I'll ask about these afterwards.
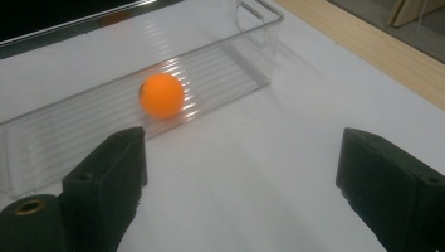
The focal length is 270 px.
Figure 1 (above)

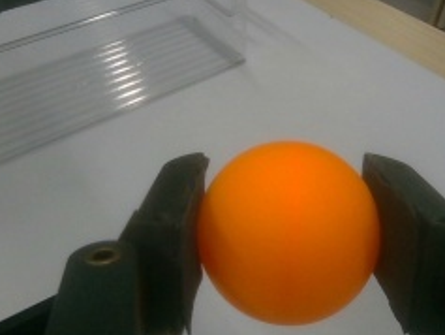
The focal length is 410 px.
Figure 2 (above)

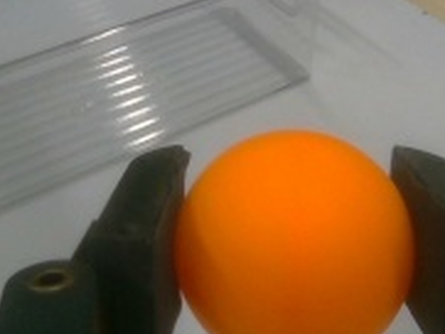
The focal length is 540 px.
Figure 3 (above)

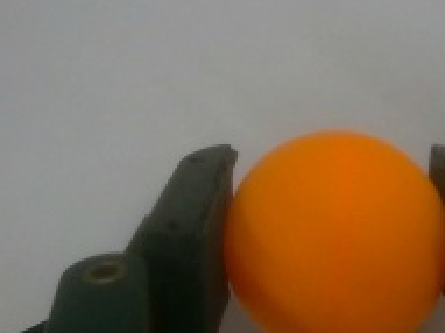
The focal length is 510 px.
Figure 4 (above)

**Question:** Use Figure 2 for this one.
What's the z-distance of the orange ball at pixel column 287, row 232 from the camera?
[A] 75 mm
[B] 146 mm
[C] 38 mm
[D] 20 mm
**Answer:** A

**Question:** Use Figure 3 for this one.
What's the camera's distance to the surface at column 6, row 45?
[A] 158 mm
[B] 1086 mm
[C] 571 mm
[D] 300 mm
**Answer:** D

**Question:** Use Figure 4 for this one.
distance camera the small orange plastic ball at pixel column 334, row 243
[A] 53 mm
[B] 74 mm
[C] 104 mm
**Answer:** B

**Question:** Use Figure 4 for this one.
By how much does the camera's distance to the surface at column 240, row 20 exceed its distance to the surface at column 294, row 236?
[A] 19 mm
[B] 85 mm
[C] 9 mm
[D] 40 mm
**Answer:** B

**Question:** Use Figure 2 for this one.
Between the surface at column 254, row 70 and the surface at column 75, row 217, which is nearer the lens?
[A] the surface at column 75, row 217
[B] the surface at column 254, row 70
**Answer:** A

